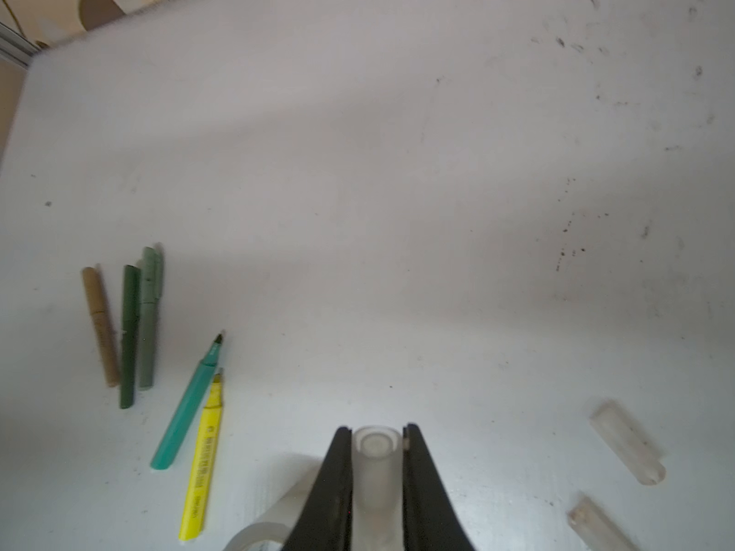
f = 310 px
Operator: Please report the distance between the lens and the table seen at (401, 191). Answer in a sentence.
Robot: The camera is 259 millimeters from the table seen at (401, 191).
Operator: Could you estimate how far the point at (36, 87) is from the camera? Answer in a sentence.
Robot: The point at (36, 87) sits about 514 millimeters away.
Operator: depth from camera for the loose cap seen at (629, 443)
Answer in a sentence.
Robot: It's 179 millimeters away.
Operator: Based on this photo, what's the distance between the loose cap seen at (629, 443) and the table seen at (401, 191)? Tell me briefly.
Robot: About 218 millimeters, straight-line.
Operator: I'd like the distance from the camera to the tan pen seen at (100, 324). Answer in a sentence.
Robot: That's 342 millimeters.
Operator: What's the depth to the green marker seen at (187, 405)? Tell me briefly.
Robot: 280 millimeters or so.
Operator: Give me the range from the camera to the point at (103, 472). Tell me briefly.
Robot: About 313 millimeters.
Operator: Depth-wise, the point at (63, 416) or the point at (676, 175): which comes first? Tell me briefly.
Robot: The point at (676, 175), it seems.
